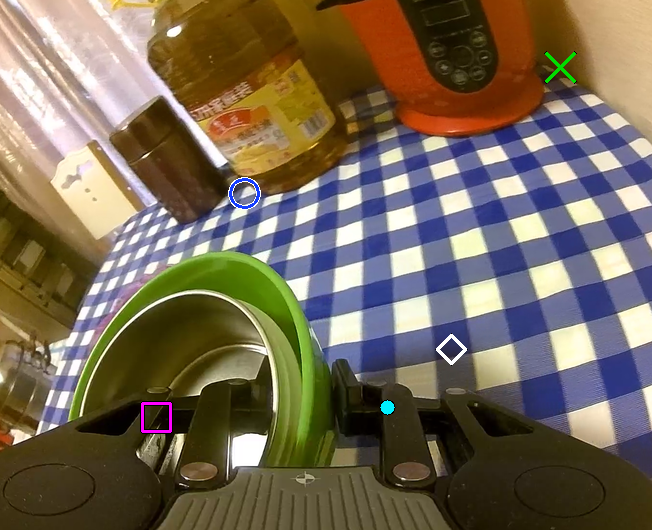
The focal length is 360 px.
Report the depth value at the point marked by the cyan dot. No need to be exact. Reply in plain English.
0.08 m.

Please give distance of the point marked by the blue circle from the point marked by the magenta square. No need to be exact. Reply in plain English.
0.49 m or so.

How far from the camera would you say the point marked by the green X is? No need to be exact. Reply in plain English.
Looks like 0.38 m.

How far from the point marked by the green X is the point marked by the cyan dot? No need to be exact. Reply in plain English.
About 0.54 m.

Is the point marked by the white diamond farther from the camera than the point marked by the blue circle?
No

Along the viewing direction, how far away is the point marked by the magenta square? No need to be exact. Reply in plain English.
It's about 0.07 m away.

